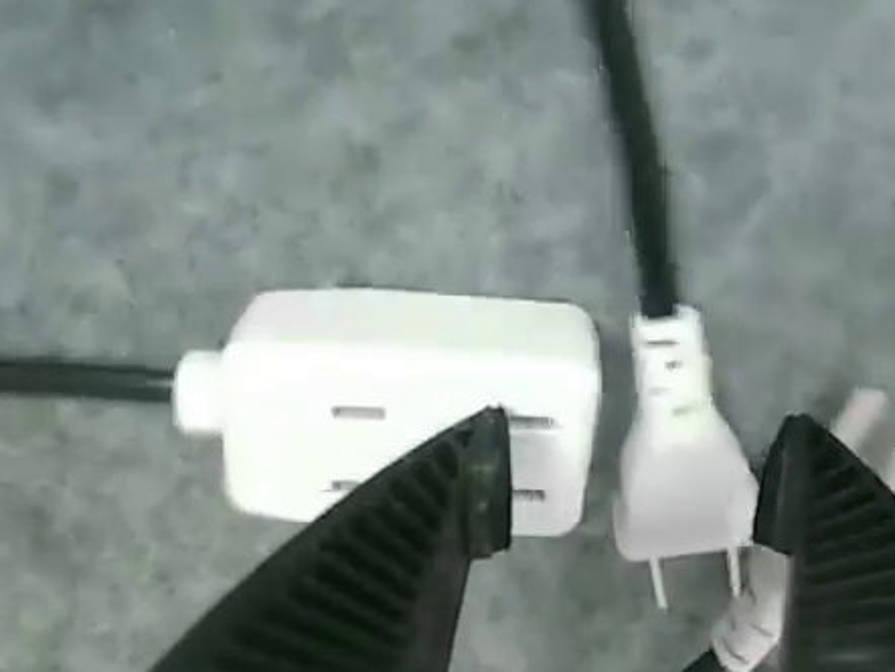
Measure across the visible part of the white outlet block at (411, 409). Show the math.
Physical size ≈ 6.3 cm
Opposite edges: (172, 395), (596, 420)
Size in the image = √((596 - 172)² + (420 - 395)²) = 425 px
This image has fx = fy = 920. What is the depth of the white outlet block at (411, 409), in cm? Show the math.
Depth = focal length × physical size / size in the image = 920 × 6.3 / 425 = 13.6 cm
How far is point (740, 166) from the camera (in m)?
0.138
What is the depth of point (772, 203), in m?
0.141
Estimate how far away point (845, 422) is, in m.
0.157
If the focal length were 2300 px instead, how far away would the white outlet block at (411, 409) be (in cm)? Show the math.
Depth = focal length × physical size / size in the image = 2300 × 6.3 / 425 = 34.1 cm
